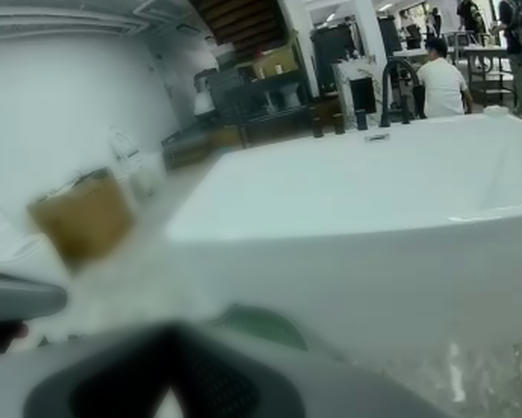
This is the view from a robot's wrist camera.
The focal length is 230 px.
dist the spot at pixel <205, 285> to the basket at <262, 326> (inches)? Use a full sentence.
The distance of the spot at pixel <205, 285> from the basket at <262, 326> is about 8.6 in.
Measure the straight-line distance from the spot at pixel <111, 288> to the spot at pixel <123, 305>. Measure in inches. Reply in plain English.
Straight-line distance, the spot at pixel <111, 288> to the spot at pixel <123, 305>: 9.3 in.
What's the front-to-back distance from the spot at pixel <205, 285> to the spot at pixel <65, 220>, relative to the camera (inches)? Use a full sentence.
Measured from the camera, the spot at pixel <65, 220> sits behind the spot at pixel <205, 285> by 28.2 in.
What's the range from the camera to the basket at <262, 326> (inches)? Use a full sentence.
The basket at <262, 326> is at a depth of 26.9 in.
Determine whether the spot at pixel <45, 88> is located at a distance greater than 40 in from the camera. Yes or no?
Yes
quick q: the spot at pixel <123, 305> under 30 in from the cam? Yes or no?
No
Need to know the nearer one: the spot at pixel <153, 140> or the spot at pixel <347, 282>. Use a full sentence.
Weighing the spot at pixel <153, 140> against the spot at pixel <347, 282> for camera distance, the nearer is the spot at pixel <347, 282>.
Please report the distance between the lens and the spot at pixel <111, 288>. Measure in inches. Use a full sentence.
In camera coordinates, the spot at pixel <111, 288> has a depth of 48.3 in.
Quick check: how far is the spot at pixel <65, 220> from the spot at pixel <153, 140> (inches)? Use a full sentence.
The distance of the spot at pixel <65, 220> from the spot at pixel <153, 140> is about 100.4 in.
